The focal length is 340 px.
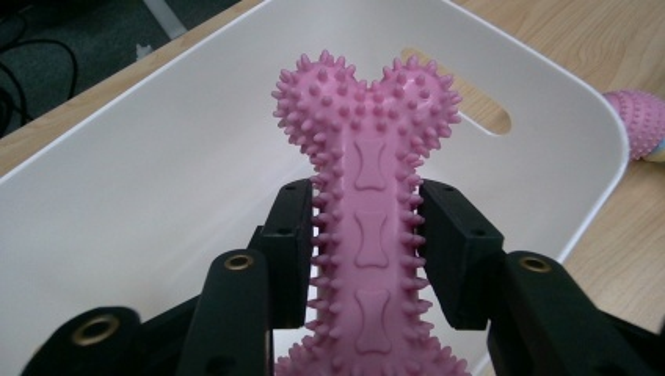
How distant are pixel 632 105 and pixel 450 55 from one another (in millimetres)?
166

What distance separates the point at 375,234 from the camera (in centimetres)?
7.7

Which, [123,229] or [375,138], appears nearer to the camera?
[375,138]

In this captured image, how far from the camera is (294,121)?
0.286 feet

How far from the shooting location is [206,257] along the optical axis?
0.882 feet

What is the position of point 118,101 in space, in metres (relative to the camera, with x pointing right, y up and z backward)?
(-0.101, 0.041, -0.161)

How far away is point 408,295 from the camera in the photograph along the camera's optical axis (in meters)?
0.075

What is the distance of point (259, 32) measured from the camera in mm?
190

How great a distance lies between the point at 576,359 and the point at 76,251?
0.756ft

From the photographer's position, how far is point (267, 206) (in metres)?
0.280

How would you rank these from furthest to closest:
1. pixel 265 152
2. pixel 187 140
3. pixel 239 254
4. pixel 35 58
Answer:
pixel 35 58 > pixel 265 152 > pixel 187 140 > pixel 239 254

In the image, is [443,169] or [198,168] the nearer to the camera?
[198,168]

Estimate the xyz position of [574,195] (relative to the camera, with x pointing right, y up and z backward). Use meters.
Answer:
(0.114, -0.004, -0.158)

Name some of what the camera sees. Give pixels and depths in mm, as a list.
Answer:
- pink spiky bone toy (366, 204): 80 mm

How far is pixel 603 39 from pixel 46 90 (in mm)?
1599

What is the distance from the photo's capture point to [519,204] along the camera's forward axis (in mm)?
207

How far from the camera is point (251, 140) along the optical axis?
242 millimetres

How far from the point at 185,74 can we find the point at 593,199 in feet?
0.647
